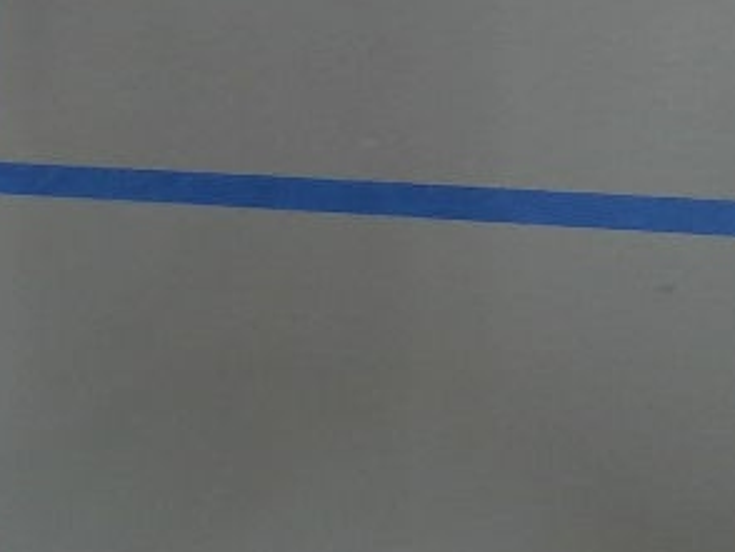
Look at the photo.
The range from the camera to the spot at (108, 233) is 35.1 cm.
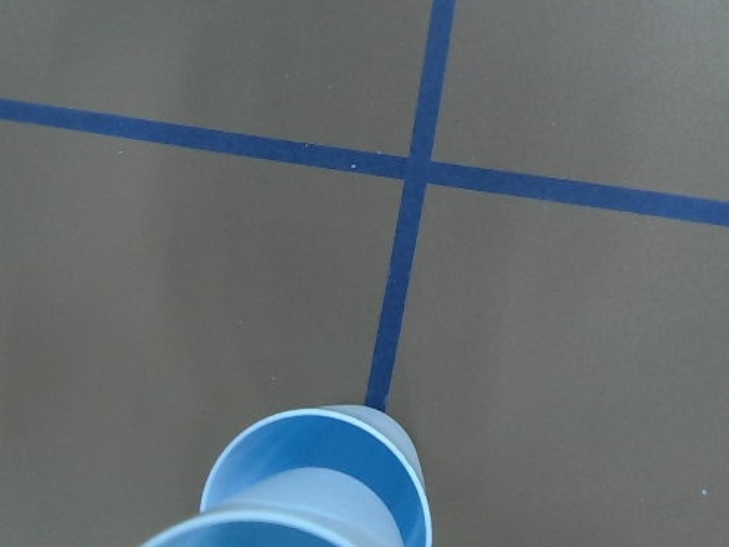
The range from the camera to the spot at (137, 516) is 31.3 cm.
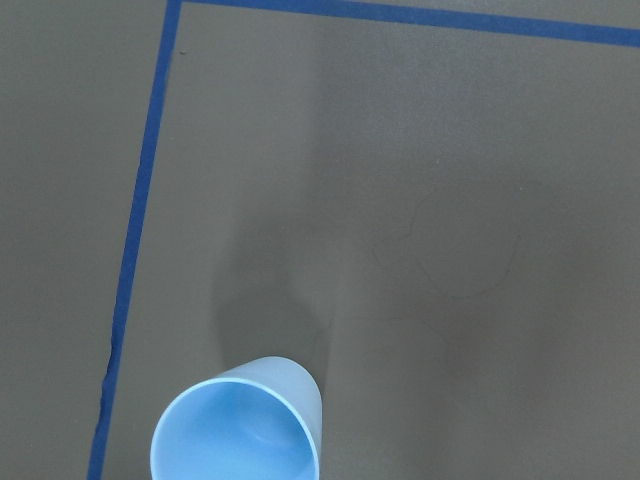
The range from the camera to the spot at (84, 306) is 30.4 cm.
